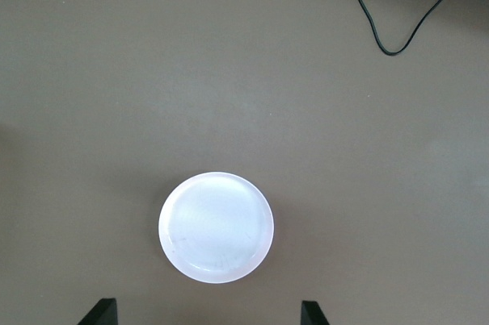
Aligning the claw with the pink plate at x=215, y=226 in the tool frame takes 14 mm to the left and 33 mm down.
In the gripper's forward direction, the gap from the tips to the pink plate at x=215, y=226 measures 353 mm.
